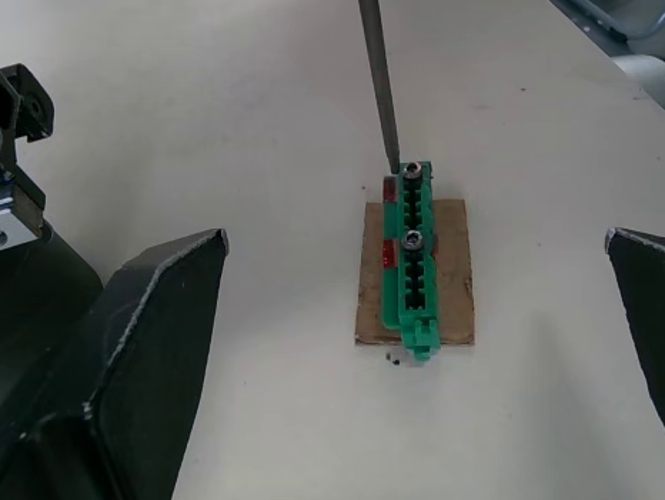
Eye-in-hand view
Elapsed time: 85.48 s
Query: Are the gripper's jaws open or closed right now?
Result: The jaws are wide open, with nothing held between them.
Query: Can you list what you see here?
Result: Green plastic part, metal screws, brown cardboard, thin rod, dark gripper jaws
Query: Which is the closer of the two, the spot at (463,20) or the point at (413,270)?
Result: The point at (413,270)
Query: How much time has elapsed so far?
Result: The elapsed time is 85.48 s.
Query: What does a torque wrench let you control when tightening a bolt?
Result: How much turning force is applied
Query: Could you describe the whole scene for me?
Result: A long green plastic part with red patches and two silvery screws rests on a piece of brown cardboard on a pale surface. A thin grey rod reaches down to its far end. Dark gripper jaws frame the view on the left and right.
